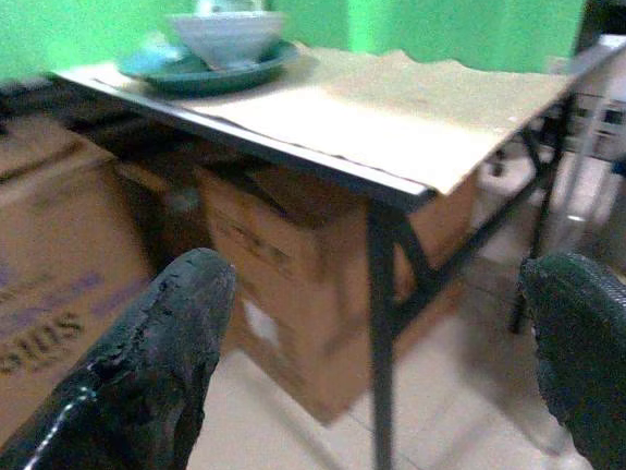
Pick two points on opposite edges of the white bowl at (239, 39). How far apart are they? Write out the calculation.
True size ≈ 11.9 cm
Edge pixels: (182, 41), (279, 39)
Size in the image = √((279 - 182)² + (41 - 39)²) = 97 px
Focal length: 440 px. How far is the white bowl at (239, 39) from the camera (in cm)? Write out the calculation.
Depth = focal length · true size / size in the image = 440 · 11.9 / 97 = 54.0 cm
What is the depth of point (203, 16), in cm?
50.2
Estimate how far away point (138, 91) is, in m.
0.53
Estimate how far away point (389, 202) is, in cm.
30.9
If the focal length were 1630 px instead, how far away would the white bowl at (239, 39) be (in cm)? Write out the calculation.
Depth = focal length · true size / size in the image = 1630 · 11.9 / 97 = 200.0 cm
